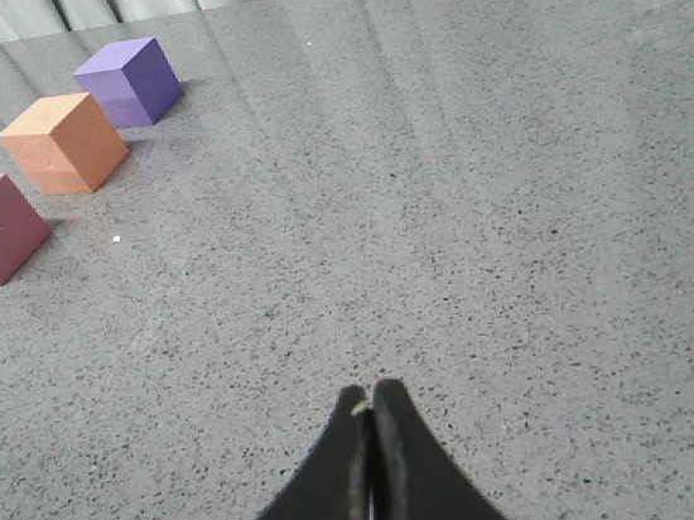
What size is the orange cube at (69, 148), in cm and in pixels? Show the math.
Actual size ~ 8.9 cm
Endpoints: (33, 103), (100, 185)
Size in pixels = sqrt((100 - 33)**2 + (185 - 103)**2) = 106 px
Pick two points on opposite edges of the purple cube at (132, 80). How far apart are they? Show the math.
Actual size ~ 8.4 cm
Endpoints: (104, 46), (162, 115)
Size in pixels = sqrt((162 - 104)**2 + (115 - 46)**2) = 90 px
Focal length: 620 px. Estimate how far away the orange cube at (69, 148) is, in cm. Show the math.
Distance = focal length * actual size / size in pixels = 620 * 8.9 / 106 = 52.1 cm
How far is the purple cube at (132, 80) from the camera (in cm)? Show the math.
Distance = focal length * actual size / size in pixels = 620 * 8.4 / 90 = 57.9 cm
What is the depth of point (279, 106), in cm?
55.1
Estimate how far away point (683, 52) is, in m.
0.439
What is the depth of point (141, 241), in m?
0.456
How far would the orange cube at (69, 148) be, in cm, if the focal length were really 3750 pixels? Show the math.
Distance = focal length * actual size / size in pixels = 3750 * 8.9 / 106 = 314.9 cm
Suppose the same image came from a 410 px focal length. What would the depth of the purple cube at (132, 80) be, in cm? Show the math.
Distance = focal length * actual size / size in pixels = 410 * 8.4 / 90 = 38.3 cm
